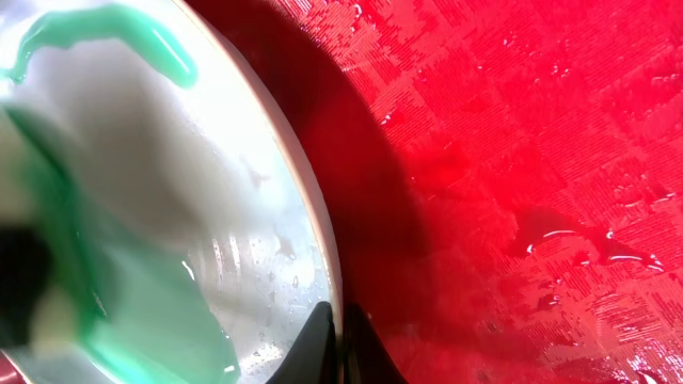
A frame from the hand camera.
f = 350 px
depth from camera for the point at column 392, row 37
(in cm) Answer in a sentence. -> The camera sees the point at column 392, row 37 at a depth of 7.2 cm.
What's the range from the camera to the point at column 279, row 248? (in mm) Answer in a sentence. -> The estimated depth of the point at column 279, row 248 from the camera is 96 mm.
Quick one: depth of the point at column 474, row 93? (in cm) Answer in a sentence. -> The camera sees the point at column 474, row 93 at a depth of 7.0 cm.
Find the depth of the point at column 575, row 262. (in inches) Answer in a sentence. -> The point at column 575, row 262 appears at a camera distance of 2.8 in.
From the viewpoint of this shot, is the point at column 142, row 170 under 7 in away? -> yes
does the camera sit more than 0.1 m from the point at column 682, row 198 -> no
